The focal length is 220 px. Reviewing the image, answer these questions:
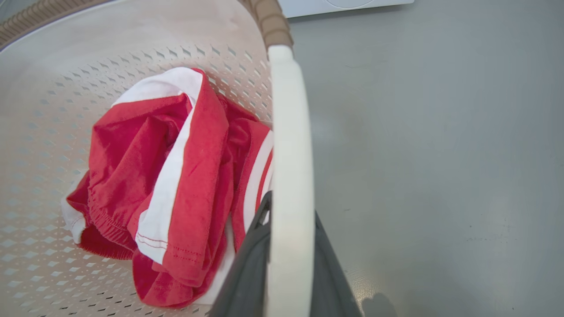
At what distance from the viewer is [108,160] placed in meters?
0.180

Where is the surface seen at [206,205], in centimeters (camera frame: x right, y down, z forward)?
(-5.6, 3.5, 15.9)

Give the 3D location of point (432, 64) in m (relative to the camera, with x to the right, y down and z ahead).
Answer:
(0.258, -0.161, 0.361)

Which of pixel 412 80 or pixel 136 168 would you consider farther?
pixel 412 80

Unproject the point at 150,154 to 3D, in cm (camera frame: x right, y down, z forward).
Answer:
(-11.4, -0.4, 18.5)

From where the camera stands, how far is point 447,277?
0.966 feet

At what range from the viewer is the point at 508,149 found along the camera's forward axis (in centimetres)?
31.3

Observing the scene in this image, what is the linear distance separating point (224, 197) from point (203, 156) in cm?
3.7

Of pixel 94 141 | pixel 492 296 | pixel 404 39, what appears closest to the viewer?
pixel 94 141

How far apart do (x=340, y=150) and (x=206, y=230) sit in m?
0.269

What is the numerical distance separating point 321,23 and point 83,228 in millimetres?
485

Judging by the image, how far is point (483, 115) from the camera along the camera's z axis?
0.329 metres

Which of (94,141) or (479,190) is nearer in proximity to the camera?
(94,141)

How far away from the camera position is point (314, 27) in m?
0.425

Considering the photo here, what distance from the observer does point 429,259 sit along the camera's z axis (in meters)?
0.304

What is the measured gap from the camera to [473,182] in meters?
0.315

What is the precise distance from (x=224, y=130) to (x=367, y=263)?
29.2 cm

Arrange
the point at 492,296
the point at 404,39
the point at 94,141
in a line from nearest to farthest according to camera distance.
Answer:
the point at 94,141 → the point at 492,296 → the point at 404,39

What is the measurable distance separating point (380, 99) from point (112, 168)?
386 millimetres

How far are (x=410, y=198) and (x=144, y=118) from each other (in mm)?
359

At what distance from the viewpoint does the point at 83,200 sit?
20.0 centimetres

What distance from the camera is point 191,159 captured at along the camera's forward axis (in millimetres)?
156

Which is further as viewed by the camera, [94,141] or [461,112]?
[461,112]
